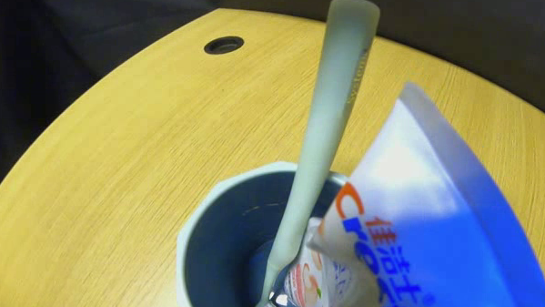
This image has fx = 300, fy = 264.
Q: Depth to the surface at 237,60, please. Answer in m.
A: 0.347 m.
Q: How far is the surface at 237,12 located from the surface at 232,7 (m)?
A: 0.034 m.
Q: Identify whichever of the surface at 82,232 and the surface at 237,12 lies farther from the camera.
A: The surface at 237,12.
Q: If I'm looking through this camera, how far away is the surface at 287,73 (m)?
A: 0.318 m.
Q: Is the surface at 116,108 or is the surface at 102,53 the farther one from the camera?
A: The surface at 102,53.
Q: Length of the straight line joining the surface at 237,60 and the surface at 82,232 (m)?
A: 0.274 m.
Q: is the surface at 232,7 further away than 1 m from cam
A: No.
